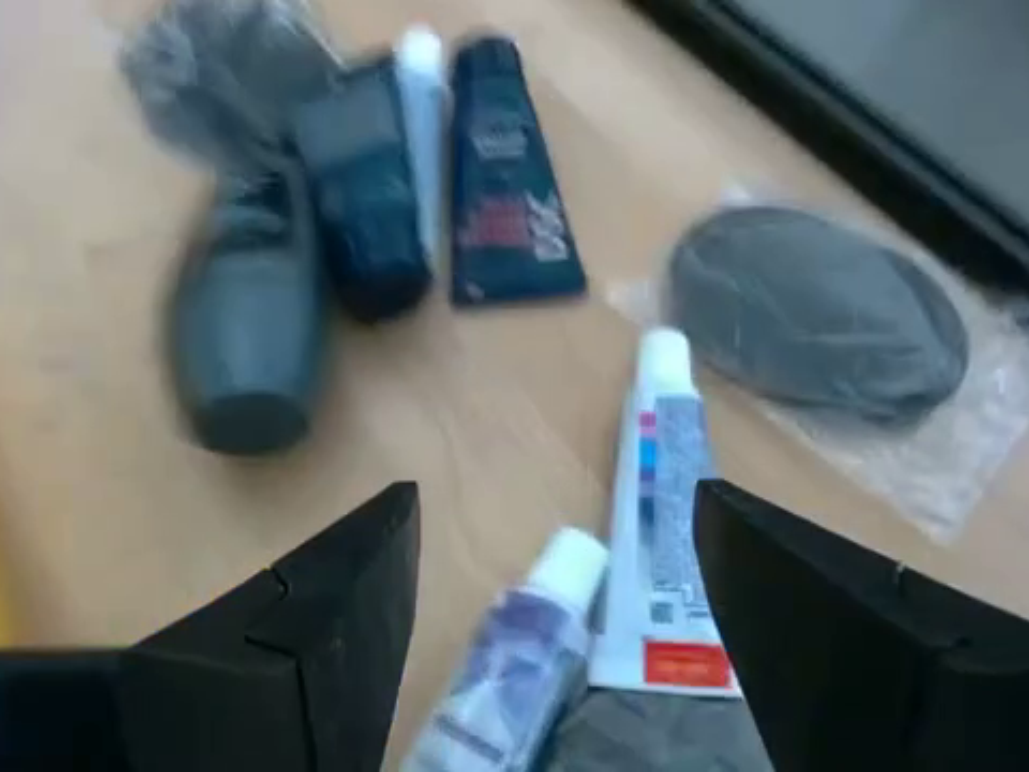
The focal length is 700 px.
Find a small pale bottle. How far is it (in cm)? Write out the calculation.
Pixel: (517, 642)
Opposite edges: (472, 639), (572, 696)
Apparent span = sqrt((572 - 472)^2 + (696 - 639)^2) = 115 px
True span: about 2.7 cm
Depth = focal length * true span / apparent span = 700 * 2.7 / 115 = 16.4 cm
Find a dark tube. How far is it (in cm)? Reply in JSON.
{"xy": [506, 194], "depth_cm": 23.9}
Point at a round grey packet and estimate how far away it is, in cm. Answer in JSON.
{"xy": [828, 312], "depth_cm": 22.3}
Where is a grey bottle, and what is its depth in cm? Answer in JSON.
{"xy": [247, 322], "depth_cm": 17.6}
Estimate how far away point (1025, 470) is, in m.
0.21
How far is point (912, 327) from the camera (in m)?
0.22
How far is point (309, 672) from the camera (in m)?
0.06
